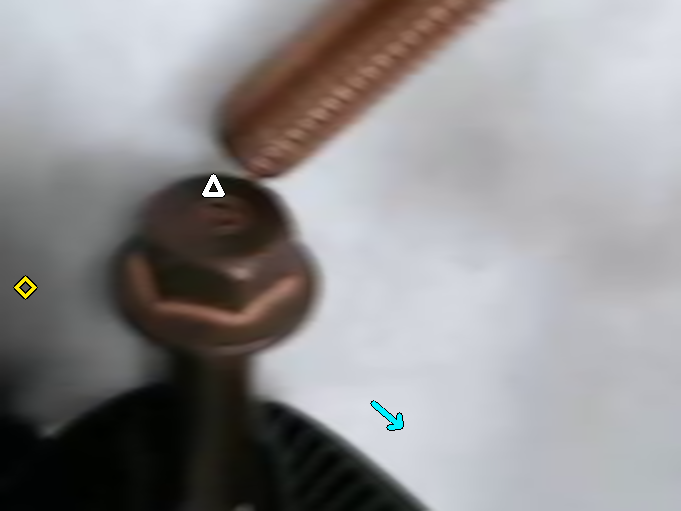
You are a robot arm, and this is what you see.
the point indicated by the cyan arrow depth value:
0.13 metres.
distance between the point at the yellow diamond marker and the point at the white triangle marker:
0.03 metres.
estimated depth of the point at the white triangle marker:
0.09 metres.
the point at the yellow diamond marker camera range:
0.10 metres.
